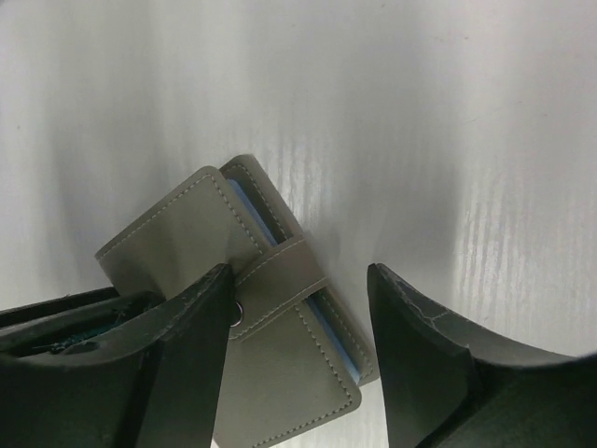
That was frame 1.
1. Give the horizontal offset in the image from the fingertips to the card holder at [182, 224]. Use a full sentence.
I need to move sideways to line up with the card holder at [182, 224], and the move is 45 mm to the left.
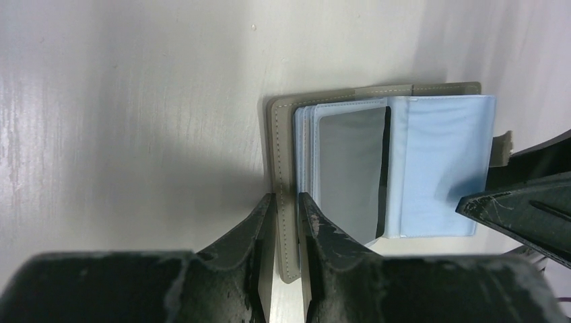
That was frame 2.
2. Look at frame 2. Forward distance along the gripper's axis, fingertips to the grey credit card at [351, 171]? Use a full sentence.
The approach depth from the fingertips to the grey credit card at [351, 171] is about 23 mm.
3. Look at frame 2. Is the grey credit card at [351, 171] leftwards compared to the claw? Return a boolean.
false
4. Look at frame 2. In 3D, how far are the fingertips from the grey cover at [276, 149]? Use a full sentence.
Measured from the fingertips, the grey cover at [276, 149] is 26 mm away.
